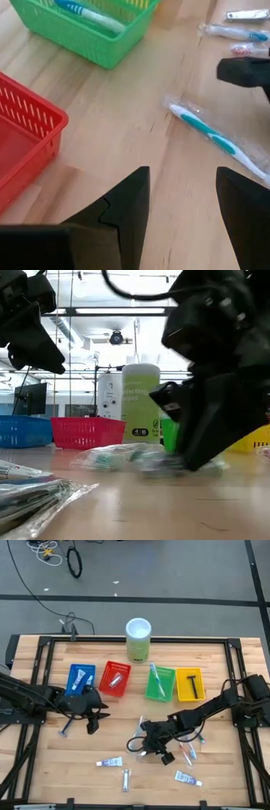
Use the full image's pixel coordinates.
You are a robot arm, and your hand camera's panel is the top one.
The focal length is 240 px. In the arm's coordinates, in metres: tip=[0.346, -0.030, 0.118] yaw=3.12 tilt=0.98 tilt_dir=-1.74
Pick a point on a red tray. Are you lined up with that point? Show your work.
Red tray: at (10, 112)
Going straight down, the gripper lands at: (146, 240)
Gap right in the image ≈ -0.135 m
Gap up in the image ≈ 0.101 m
Image right, in the arm's axes = (cos(yaw), sin(yaw)) = (cos(3.12), sin(3.12)) = (-1.000, 0.022)
Image up, in the arm's axes = (-sin(yaw), cos(yaw)) = (-0.022, -1.000)
Move = gap right * image right + gap up * image up = -0.135 * (-1.000, 0.022) + 0.101 * (-0.022, -1.000) = (0.133, -0.104) m
Target = tip + move = (0.346, -0.030) + (0.133, -0.104) = (0.479, -0.134) m
Length of the move = sqrt(0.133^2 + (-0.104)^2) = 0.169 m
Lined up (within 0.02 m)? 0.169 >= 0.02, so no
